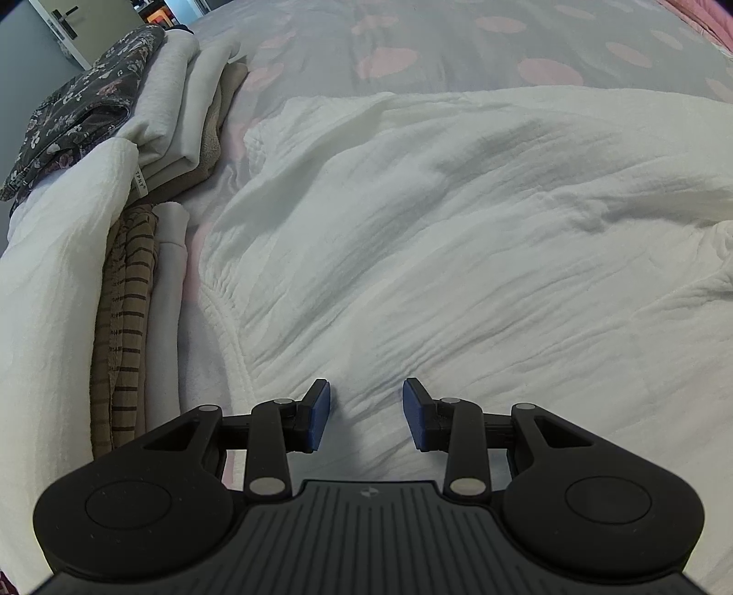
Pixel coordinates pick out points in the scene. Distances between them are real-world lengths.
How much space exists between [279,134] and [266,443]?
0.211 metres

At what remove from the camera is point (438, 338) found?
6.67 inches

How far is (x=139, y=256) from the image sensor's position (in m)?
0.190

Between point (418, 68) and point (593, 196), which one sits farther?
point (418, 68)

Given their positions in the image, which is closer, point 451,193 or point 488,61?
point 451,193

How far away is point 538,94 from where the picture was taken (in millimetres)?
231

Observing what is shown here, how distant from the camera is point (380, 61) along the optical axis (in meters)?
0.314

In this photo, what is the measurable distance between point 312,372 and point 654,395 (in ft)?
0.627

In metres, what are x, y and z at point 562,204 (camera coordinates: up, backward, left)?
(0.063, -0.179, -0.117)

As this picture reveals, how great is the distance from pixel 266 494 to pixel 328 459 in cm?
11.3

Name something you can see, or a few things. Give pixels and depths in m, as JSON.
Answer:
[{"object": "spotted bed", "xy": [458, 41], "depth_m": 0.307}, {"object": "white garment", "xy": [458, 238], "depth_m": 0.183}]

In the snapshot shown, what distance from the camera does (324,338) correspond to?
7.21 inches

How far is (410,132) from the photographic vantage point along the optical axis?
7.87 inches

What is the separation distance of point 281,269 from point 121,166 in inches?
5.43

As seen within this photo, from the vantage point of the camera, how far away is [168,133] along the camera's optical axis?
221mm

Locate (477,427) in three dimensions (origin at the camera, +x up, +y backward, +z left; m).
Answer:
(-0.033, -0.090, -0.030)

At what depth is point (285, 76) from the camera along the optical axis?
35.0 cm

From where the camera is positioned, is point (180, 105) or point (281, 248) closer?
point (281, 248)
